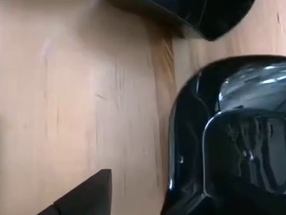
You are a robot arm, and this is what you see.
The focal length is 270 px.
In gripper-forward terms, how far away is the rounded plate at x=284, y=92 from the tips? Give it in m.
0.017 m
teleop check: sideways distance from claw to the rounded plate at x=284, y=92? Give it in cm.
right 5.1 cm
